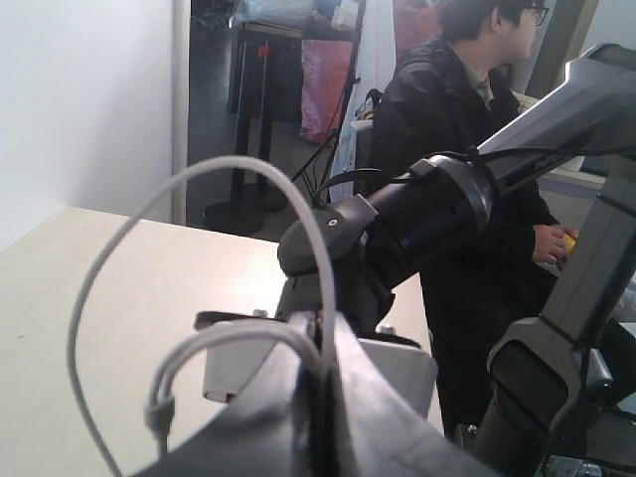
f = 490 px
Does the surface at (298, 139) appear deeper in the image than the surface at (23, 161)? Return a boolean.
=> True
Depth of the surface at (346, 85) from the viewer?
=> 2.42 m
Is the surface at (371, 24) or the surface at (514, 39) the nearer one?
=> The surface at (514, 39)
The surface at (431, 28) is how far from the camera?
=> 3.37 m
